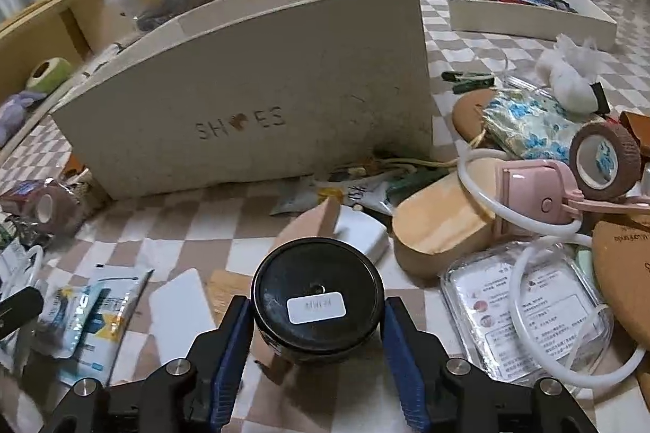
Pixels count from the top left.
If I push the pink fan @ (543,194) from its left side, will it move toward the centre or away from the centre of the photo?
away from the centre
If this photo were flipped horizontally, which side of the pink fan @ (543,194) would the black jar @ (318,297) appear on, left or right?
right
